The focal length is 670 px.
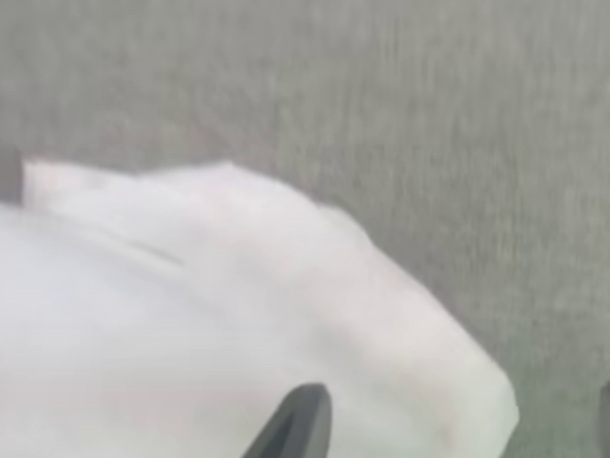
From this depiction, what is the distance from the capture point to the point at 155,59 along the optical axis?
0.592 feet

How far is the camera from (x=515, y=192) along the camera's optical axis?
0.163 metres

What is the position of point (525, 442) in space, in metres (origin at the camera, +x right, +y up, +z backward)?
(0.049, -0.048, -0.142)

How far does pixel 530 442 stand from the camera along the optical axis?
5.58 inches

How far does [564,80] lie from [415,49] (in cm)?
4.1

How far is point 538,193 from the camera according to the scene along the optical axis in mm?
162

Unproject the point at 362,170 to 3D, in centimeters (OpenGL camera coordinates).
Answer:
(1.4, 1.4, -16.8)

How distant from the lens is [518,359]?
0.485ft

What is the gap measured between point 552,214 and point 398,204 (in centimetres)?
3.9

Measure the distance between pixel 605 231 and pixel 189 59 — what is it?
0.371ft

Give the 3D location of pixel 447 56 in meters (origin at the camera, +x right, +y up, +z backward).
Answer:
(0.038, 0.046, -0.177)

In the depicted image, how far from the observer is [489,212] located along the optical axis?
0.529 ft

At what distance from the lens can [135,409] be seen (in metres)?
0.128

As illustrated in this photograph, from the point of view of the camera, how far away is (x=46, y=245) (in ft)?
0.434

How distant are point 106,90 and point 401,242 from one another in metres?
0.080

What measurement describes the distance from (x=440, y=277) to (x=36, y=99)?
4.11 inches

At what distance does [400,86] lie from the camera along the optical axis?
175 millimetres
